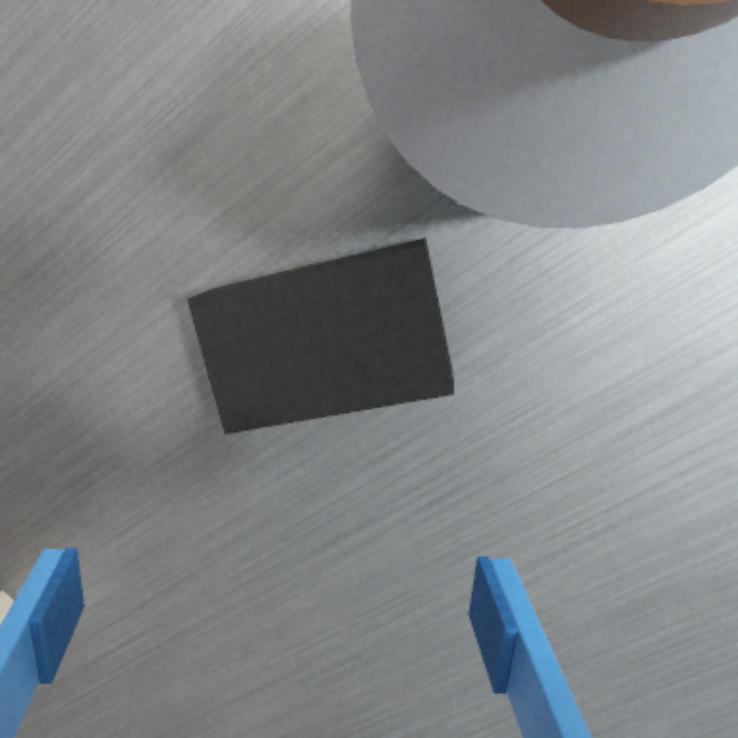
**How far to the side of the end effector does the box at (325,339) lie, in inches?**
0.5 inches to the right

**Left or right: which way must the jaws travel to line up with the bottle at (572,99)?
A) right
B) left**
A

**State the distance between the gripper fingertips and the spot at (474,263).
A) 2.4 inches
B) 3.8 inches
C) 9.2 inches
D) 5.9 inches**
D

**In the hand cam, gripper up or down to aim squarely at the bottle at (572,99)?
A) down
B) up**
B

**Q: in the end effector's frame, how should the end effector translate to align with the spot at (84,694)?
A) 3.7 inches to the left, 7.3 inches up
B) 3.7 inches to the left, 7.3 inches down
C) 3.7 inches to the right, 7.3 inches down
D) 3.7 inches to the right, 7.3 inches up**
B

**Is the spot at (499,530) right of the gripper or left of it?
A) right
B) left**
A

**The box at (325,339): still ahead of the fingertips after they advance 8 inches in the direction they face?
A) No
B) Yes**
A

**With 2.6 inches more along my pointing direction, would I still be short of the spot at (499,530)?
A) Yes
B) No**
A

